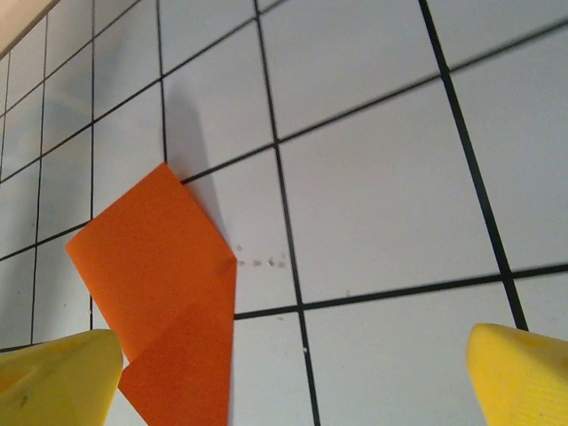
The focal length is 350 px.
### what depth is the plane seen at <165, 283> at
~22.9 centimeters

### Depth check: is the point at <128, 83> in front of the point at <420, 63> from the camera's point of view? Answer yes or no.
no

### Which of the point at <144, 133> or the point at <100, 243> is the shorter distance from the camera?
the point at <100, 243>

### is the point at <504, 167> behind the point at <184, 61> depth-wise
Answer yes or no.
no

